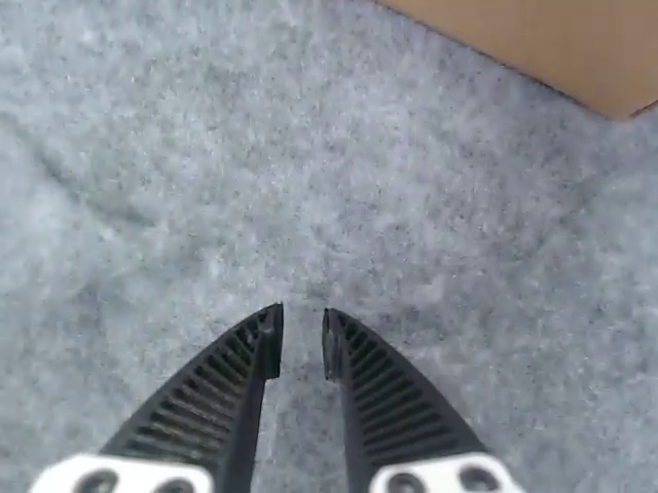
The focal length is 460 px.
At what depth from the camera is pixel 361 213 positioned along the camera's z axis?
0.493 ft

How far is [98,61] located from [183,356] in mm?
96

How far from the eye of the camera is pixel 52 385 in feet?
0.442

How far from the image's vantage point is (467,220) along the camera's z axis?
0.154 metres

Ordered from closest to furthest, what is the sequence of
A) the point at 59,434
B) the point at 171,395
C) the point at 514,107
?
the point at 171,395, the point at 59,434, the point at 514,107

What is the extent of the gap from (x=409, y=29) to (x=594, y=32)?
57 millimetres

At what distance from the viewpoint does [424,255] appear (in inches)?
5.93

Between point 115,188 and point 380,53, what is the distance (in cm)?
9.6

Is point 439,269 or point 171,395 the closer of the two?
point 171,395

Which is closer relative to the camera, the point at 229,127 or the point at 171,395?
the point at 171,395

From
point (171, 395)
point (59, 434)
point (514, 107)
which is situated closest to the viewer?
point (171, 395)

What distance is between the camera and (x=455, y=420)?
0.090m

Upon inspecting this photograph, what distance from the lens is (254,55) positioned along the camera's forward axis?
0.151 m

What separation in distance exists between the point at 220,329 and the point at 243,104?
2.84 inches

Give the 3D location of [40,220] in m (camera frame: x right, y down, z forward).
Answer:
(-0.088, -0.008, 0.138)

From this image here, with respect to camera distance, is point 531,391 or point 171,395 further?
point 531,391

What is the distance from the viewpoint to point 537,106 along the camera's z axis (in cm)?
16.0

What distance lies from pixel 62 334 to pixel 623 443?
7.09 inches

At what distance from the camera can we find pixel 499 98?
159 millimetres

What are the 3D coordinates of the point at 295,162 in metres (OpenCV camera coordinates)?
(-0.014, -0.028, 0.151)

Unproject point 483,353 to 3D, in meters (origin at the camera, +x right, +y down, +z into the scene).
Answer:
(0.047, 0.034, 0.150)

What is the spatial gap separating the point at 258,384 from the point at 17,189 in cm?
9.6

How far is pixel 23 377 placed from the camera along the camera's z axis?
134mm
